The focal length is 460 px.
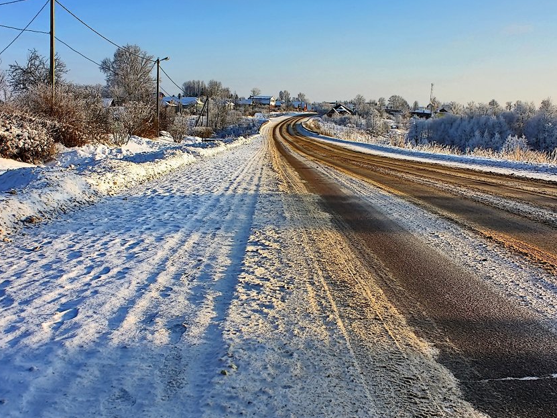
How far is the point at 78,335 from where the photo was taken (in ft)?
11.7

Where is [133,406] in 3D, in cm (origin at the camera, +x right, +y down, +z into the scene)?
(-88, 120, 270)

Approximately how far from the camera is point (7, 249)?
6.02 metres

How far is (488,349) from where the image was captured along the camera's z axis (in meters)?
3.55

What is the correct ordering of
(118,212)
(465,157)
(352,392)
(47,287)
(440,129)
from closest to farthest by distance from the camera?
(352,392)
(47,287)
(118,212)
(465,157)
(440,129)

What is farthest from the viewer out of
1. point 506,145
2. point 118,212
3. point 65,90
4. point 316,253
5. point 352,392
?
point 506,145

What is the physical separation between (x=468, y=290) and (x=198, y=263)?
3.12 m

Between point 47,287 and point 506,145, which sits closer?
point 47,287

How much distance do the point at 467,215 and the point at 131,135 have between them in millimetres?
25109

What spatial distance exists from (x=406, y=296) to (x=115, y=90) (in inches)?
3172

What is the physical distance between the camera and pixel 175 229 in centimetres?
738

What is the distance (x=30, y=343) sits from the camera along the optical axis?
3395mm

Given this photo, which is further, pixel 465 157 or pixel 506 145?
pixel 506 145

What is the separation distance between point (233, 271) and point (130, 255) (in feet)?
4.92

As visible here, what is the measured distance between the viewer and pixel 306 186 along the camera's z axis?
1333 cm

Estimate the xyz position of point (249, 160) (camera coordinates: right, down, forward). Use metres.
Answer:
(-1.43, -2.33, 22.28)

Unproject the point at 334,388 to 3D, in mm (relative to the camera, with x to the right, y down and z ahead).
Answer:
(367, 1184, 2952)

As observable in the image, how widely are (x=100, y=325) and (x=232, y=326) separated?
3.65 feet

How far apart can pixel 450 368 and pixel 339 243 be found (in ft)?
11.9

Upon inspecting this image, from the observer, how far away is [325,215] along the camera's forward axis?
890 cm

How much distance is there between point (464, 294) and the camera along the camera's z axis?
4.77 metres

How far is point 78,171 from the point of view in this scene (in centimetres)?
1168

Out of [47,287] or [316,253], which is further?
[316,253]
